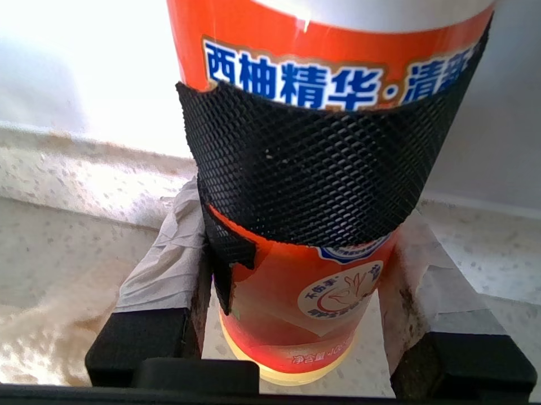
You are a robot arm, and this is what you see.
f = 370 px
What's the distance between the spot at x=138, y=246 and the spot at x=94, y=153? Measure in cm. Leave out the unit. 5
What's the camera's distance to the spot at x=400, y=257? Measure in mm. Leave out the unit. 103
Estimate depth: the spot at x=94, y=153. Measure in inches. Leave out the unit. 6
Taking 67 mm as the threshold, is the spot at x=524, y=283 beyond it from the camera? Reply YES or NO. YES
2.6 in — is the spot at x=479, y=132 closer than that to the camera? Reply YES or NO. NO
